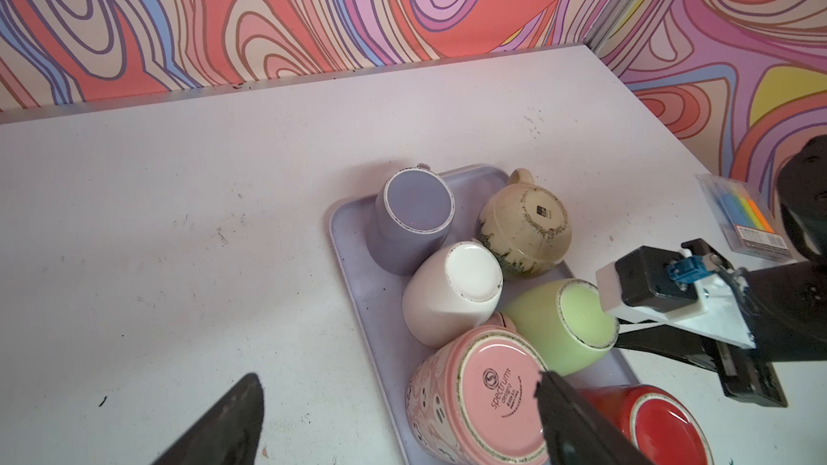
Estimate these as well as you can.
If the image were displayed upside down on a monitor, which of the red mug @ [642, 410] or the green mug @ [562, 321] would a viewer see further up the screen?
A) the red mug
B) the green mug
A
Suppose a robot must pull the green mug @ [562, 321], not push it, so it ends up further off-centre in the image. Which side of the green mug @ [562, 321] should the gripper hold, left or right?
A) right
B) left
A
